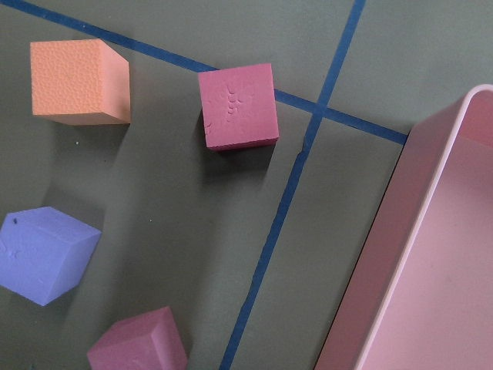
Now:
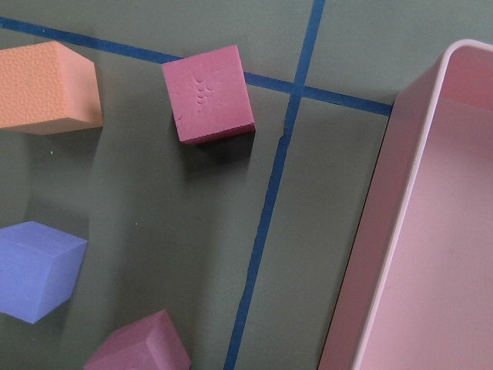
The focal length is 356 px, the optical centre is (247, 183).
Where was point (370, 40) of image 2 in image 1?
[393, 72]
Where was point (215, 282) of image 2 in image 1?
[220, 285]
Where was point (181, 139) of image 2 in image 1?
[208, 145]
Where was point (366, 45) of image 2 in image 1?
[389, 75]
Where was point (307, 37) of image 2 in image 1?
[334, 62]
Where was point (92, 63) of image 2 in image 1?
[127, 63]
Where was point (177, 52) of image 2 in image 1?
[209, 61]
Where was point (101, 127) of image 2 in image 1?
[128, 124]
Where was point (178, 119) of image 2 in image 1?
[207, 125]
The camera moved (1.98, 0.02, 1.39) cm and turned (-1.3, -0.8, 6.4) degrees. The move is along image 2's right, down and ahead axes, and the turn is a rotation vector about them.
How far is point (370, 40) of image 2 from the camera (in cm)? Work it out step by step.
Same point in image 1: (393, 72)
Lens distortion: small
With the camera's turn undone = (393, 72) rotated by (1.3, 0.8, -6.4) degrees = (386, 46)
Parallax in x = 386 - 370 = 16 px
Pixels from centre = 386 - 247 = 139 px
Depth = (focal length * move right - pixels from centre * move ahead) / parallax = (356 * 1.98 - 139 * 1.39) / 16 = (704.88 - 193.21) / 16 = 511.67 / 16 = 32.0 cm
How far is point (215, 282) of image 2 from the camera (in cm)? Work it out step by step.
Same point in image 1: (220, 285)
Lens distortion: small
With the camera's turn undone = (220, 285) rotated by (1.3, 0.8, -6.4) degrees = (236, 278)
Parallax in x = 236 - 215 = 21 px
Pixels from centre = 236 - 247 = -11 px
Depth = (focal length * move right - pixels from centre * move ahead) / parallax = (356 * 1.98 - (-11) * 1.39) / 21 = (704.88 - (-15.29)) / 21 = 720.17 / 21 = 34.3 cm
